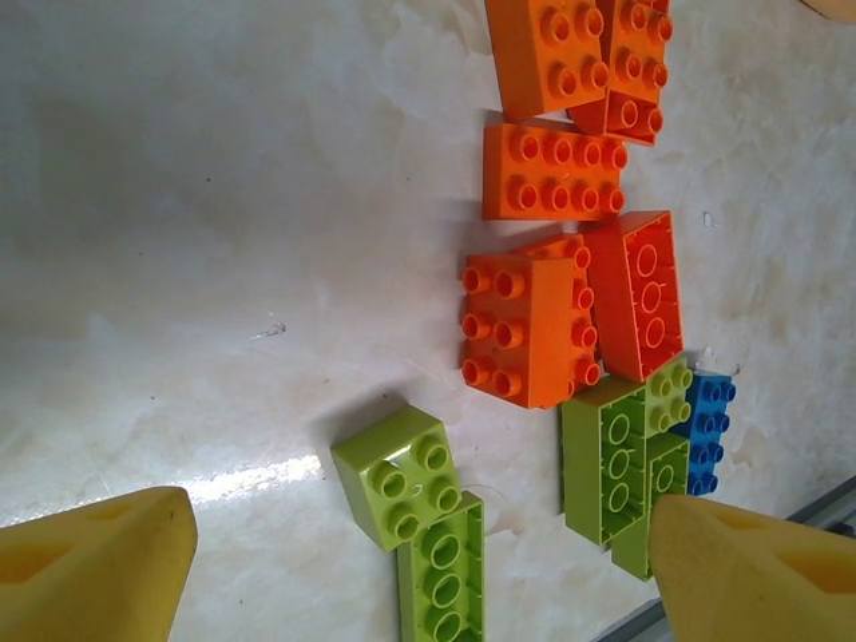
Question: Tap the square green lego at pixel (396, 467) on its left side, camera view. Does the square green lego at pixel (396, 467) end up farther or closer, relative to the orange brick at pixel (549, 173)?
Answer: closer

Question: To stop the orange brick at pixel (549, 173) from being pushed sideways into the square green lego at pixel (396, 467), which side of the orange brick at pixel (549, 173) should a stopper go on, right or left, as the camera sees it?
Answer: left

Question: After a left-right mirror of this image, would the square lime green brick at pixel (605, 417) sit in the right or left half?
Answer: left

